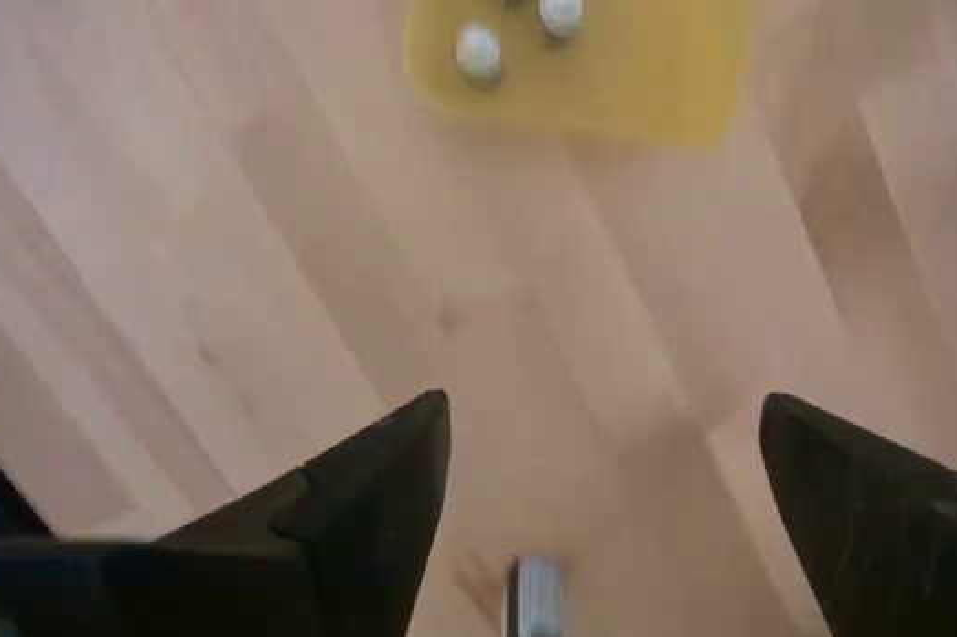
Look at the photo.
In the gripper's forward direction, the gap from the tips to the yellow tray at column 639, row 83 measures 21 cm.
Relative to the end effector, the yellow tray at column 639, row 83 falls on the right.
In image space, the end effector points at the yellow tray at column 639, row 83 after moving up.
